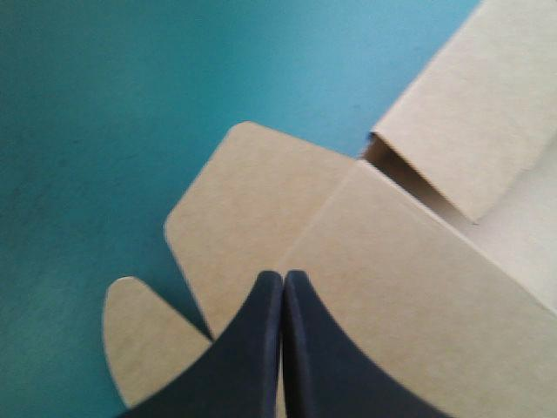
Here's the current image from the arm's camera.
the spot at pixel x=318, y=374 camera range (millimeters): 71
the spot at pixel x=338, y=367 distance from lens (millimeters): 74
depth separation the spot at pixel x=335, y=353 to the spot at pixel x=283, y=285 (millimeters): 31
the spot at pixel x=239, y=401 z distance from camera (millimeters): 62
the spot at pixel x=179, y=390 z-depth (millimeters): 66
